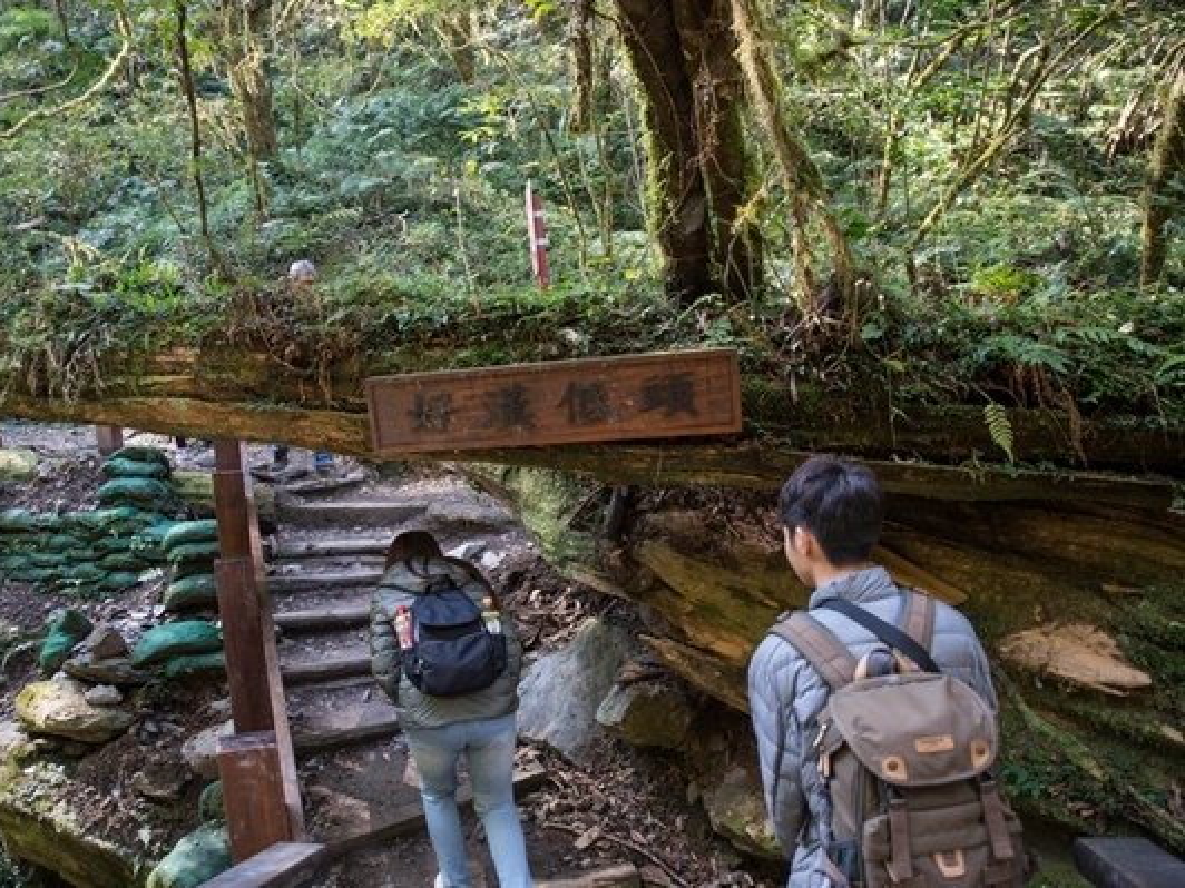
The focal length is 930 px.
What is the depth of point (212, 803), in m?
5.65
